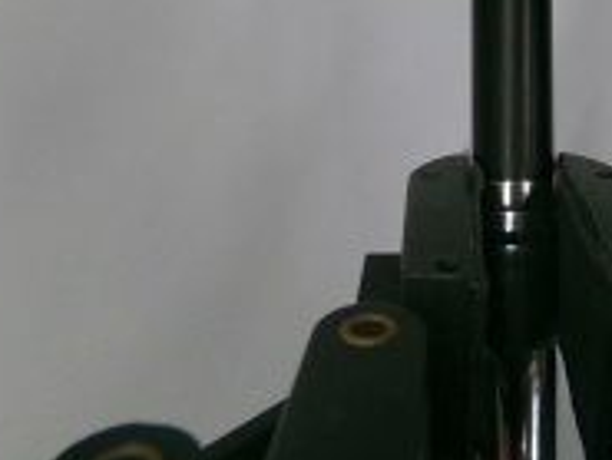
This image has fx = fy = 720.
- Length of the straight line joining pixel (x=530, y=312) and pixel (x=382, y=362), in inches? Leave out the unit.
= 1.1
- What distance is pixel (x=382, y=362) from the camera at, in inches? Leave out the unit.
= 2.6
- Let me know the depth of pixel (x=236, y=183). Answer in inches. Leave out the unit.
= 7.3
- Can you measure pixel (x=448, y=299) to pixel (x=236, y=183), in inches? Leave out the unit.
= 4.8
